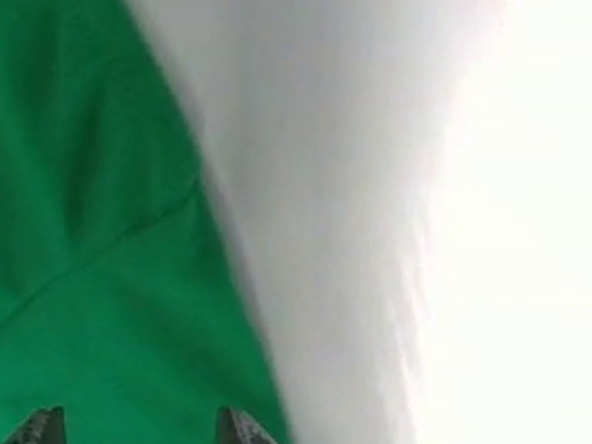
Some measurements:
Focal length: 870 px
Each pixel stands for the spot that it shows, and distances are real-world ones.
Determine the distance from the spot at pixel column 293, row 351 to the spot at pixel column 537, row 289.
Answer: 5.0 cm.
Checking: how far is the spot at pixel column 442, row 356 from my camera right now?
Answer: 18.4 cm.
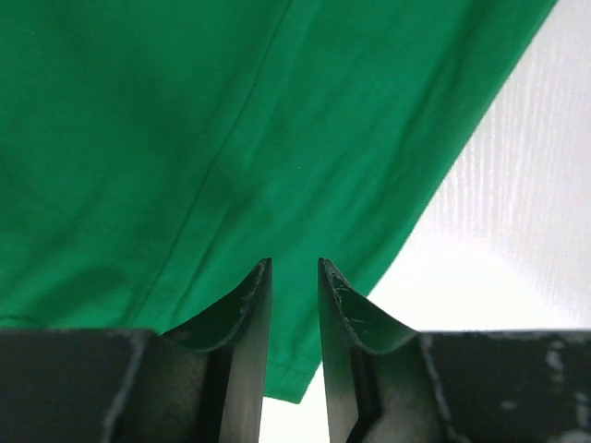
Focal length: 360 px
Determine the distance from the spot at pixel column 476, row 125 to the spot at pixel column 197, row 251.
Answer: 15.5 cm.
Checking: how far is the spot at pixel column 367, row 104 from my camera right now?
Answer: 16.8 cm.
